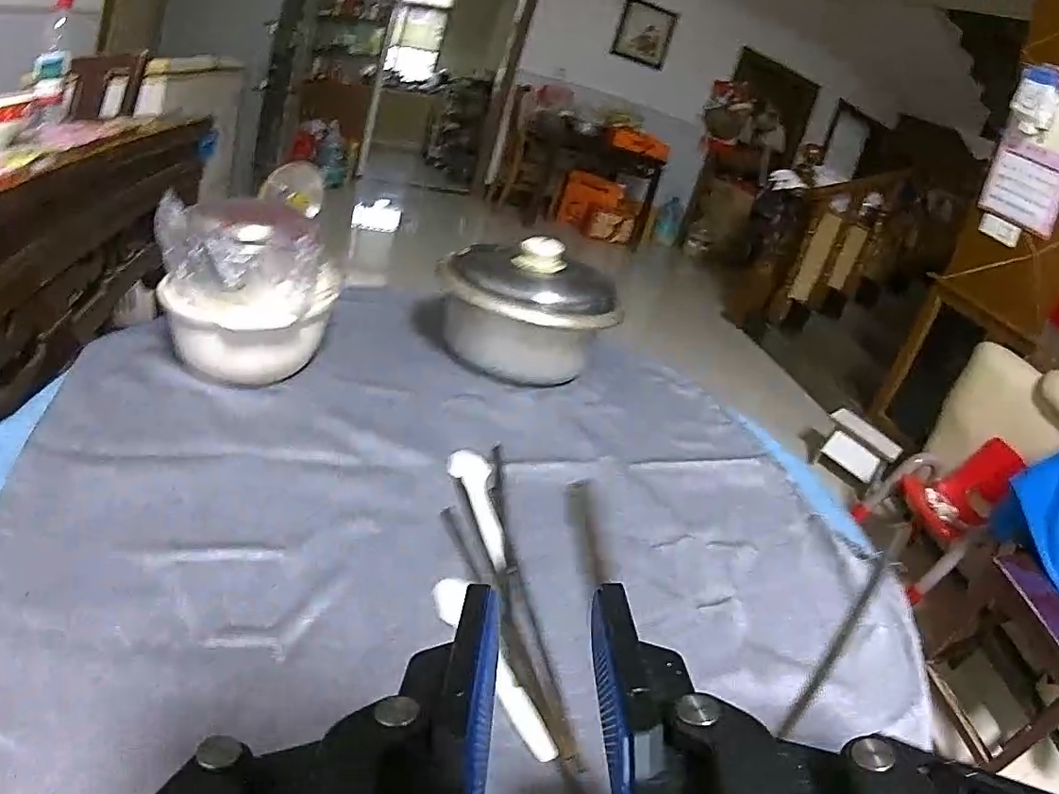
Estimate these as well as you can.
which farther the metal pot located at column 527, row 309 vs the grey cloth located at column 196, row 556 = metal pot
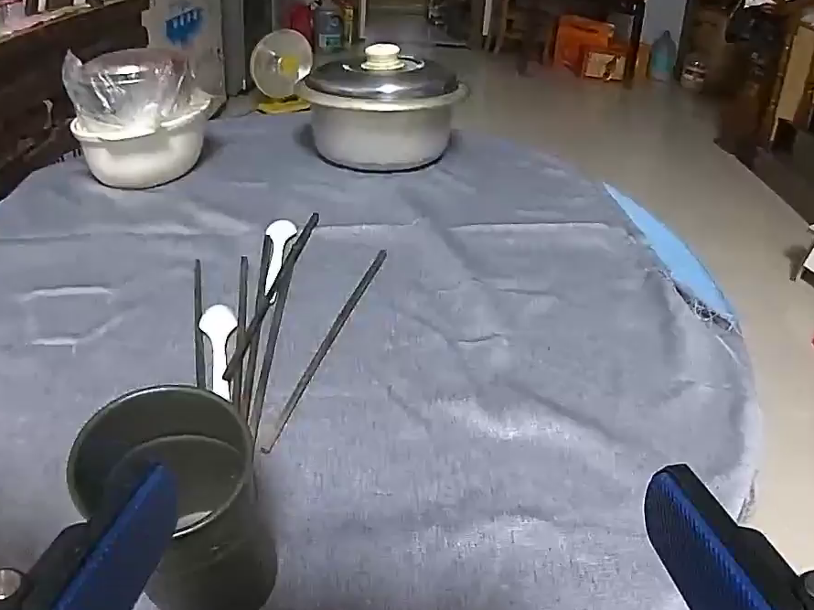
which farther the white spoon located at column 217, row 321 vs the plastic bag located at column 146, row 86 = plastic bag
